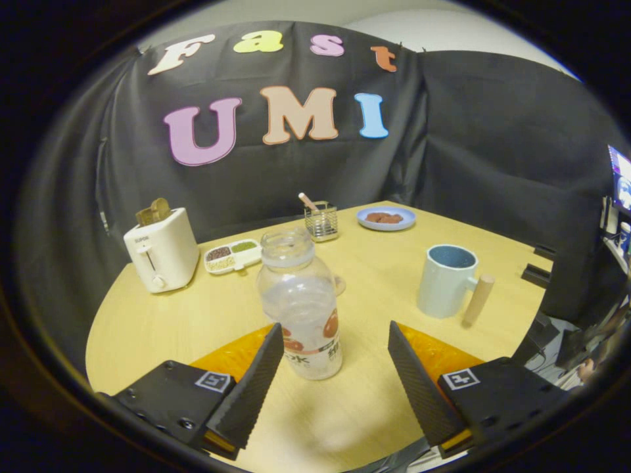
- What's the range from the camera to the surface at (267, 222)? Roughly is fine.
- 89 centimetres.
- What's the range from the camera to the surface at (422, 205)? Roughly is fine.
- 114 centimetres.
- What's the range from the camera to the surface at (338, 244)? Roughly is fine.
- 55 centimetres.
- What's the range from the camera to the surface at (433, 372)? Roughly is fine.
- 7 centimetres.
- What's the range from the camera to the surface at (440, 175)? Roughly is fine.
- 101 centimetres.
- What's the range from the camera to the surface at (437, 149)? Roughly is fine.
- 97 centimetres.
